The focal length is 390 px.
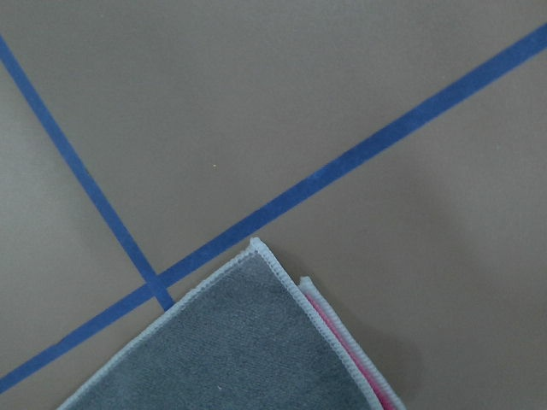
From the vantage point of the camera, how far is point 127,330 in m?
0.265

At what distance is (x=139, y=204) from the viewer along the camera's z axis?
247 millimetres

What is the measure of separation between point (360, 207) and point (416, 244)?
35mm

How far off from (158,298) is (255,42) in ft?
0.549

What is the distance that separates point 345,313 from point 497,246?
8.7cm

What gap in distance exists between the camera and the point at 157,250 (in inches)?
9.80

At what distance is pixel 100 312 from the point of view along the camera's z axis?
0.268 metres

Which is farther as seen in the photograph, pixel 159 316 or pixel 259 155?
pixel 159 316

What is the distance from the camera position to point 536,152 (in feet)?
0.615

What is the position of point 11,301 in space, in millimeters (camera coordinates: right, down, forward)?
(-191, 71, 287)

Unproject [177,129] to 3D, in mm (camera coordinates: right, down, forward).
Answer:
(-57, -44, 233)

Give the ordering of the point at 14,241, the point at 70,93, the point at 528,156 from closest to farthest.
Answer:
the point at 528,156, the point at 70,93, the point at 14,241

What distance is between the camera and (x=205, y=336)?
24.9 cm

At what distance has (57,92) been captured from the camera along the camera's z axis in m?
0.250

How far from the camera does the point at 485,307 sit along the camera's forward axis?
0.671ft

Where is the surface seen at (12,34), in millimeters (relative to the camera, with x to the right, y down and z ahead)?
(-168, -109, 252)

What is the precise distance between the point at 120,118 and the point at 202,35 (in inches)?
2.82

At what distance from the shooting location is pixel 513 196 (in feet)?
0.634

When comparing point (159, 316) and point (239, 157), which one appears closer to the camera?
point (239, 157)

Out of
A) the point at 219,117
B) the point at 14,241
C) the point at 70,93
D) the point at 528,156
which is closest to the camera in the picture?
the point at 528,156

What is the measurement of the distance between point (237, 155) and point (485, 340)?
0.547 feet

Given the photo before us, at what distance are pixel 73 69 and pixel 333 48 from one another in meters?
0.161

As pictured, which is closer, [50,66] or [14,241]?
[50,66]
